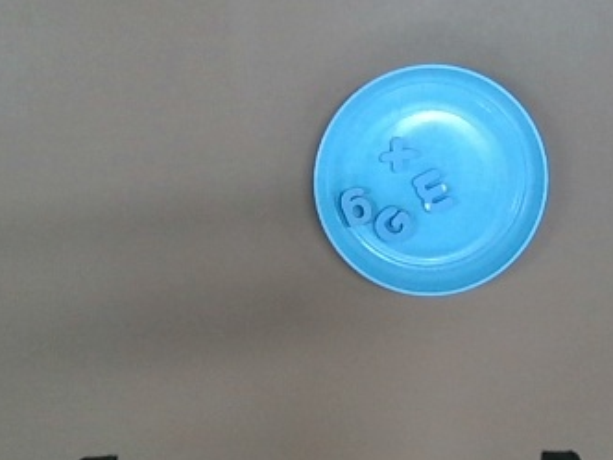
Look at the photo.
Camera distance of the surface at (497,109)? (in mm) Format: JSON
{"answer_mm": 585}
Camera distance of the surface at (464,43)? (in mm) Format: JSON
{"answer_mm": 589}
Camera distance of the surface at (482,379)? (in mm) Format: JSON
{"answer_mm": 655}
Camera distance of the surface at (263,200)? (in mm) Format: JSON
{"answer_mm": 638}
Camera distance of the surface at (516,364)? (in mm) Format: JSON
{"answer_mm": 648}
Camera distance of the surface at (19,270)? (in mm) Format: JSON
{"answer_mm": 677}
